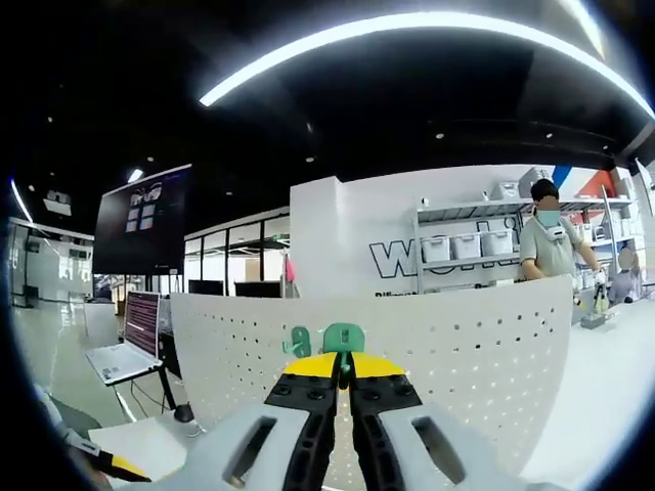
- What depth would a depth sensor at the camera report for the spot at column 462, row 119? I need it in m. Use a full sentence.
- Along the camera's viewing axis, the spot at column 462, row 119 is 1.90m out.
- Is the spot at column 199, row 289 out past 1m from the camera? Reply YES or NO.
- YES
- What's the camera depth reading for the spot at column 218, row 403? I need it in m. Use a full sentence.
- The photo places the spot at column 218, row 403 at a depth of 0.30m.
